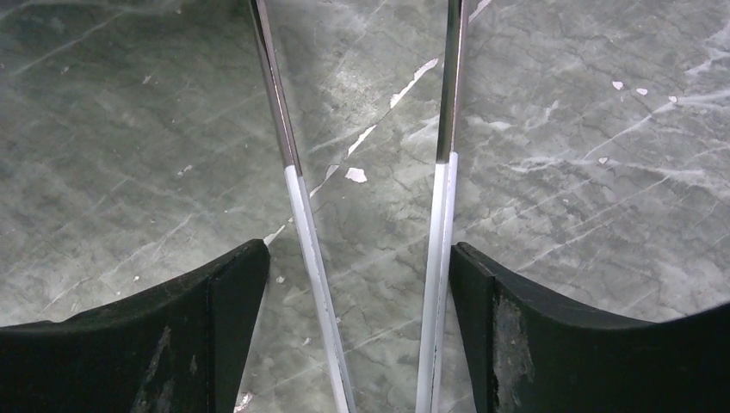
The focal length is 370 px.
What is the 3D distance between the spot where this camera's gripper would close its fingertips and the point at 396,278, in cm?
2.0

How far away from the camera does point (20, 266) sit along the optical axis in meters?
0.157

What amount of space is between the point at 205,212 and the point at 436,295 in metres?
0.103

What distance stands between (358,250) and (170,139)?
0.097 m

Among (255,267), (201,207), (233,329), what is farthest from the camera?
(201,207)

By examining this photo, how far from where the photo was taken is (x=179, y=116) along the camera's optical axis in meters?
0.165

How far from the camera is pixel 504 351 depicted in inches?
3.45

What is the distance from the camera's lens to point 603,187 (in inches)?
6.17

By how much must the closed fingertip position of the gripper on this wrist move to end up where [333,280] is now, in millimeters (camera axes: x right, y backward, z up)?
(-10, -4, -12)

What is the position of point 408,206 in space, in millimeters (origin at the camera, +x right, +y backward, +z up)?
(15, -157, -1)

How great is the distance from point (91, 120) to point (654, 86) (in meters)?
0.251

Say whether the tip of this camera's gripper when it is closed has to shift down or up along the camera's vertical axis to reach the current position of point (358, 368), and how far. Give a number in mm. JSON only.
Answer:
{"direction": "down", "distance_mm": 47}

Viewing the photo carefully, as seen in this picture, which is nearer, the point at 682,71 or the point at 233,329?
the point at 233,329

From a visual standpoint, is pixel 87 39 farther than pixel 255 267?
Yes

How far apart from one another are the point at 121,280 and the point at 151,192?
3.9 centimetres

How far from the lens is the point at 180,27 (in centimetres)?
17.1

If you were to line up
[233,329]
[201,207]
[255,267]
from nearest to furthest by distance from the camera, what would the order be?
[233,329], [255,267], [201,207]

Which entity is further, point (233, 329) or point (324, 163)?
point (324, 163)

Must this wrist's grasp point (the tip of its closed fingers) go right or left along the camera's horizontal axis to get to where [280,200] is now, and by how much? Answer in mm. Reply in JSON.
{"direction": "left", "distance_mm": 33}

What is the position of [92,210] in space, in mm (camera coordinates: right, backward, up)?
(-121, -160, -2)

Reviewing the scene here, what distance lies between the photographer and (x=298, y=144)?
162 mm

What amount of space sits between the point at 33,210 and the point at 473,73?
202 mm

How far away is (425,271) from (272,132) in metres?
0.089

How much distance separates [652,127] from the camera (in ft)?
0.525

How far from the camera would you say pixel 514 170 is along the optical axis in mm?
159

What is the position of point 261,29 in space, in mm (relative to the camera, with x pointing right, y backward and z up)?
(-51, -170, 80)

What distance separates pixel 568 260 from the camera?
0.501ft
